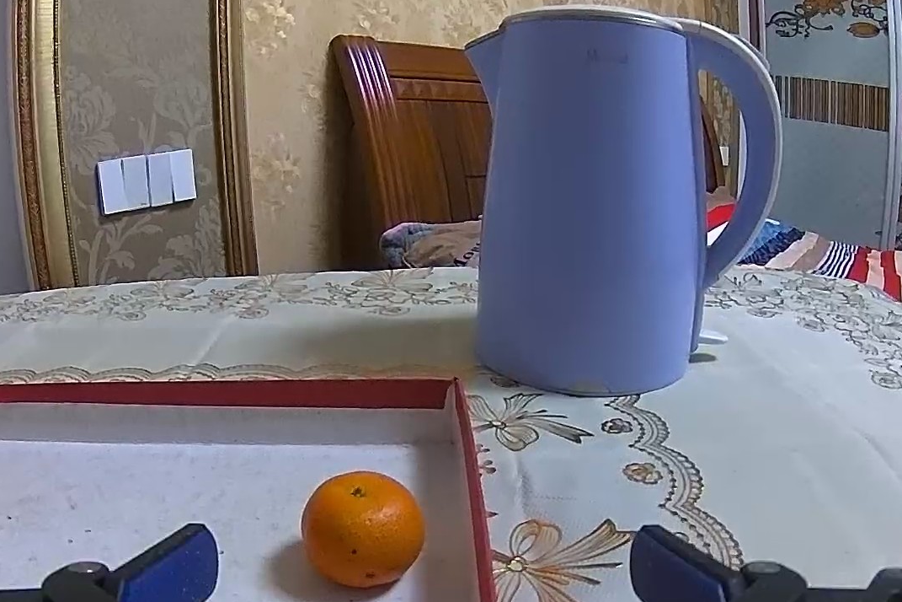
gripper opening for the small orange @ (359, 525) = 4.3 cm
the small orange @ (359, 525) depth (from camera) = 20.7 cm
